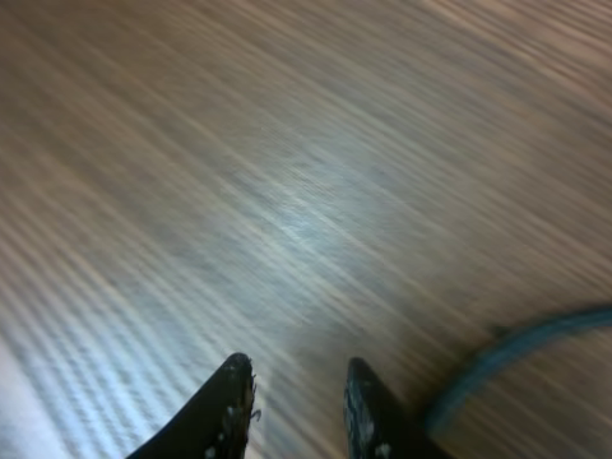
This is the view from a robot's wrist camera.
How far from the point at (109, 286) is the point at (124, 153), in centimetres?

Around 4.6 cm.

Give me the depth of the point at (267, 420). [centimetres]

Around 11.8 cm.

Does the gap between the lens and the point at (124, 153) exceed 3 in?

Yes.

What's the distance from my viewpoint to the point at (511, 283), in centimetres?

Around 11.4 cm.

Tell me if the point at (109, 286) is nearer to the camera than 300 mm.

Yes.

